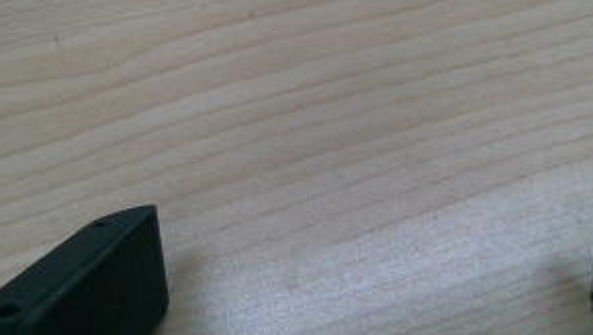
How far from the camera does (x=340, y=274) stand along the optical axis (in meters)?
0.108

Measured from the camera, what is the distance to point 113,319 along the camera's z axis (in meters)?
0.075

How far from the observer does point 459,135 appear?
0.408ft

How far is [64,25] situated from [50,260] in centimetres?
11.5

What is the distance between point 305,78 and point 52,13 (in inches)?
3.67

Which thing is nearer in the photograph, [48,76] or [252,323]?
[252,323]

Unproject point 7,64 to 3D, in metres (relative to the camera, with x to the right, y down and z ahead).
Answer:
(-0.092, -0.033, 0.151)

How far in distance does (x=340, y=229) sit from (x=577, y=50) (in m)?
0.097

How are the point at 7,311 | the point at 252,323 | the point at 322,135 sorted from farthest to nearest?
the point at 322,135
the point at 252,323
the point at 7,311

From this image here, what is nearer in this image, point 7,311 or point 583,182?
point 7,311

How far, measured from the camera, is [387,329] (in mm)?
100

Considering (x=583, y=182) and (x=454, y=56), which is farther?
(x=454, y=56)

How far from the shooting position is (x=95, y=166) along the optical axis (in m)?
0.129

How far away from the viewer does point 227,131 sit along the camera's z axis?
0.131 m

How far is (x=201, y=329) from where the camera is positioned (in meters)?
0.105

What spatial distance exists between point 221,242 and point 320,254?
25 millimetres

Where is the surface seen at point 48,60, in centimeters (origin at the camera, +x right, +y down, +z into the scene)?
(-7.9, -3.4, 15.1)

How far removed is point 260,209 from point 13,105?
8.6 cm

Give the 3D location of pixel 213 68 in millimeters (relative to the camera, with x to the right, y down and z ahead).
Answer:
(-26, -31, 144)

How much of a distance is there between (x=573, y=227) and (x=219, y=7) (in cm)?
13.0

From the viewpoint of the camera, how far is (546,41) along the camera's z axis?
0.139 meters

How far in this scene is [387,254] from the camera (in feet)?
0.359

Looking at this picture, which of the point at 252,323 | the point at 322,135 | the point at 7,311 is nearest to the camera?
the point at 7,311
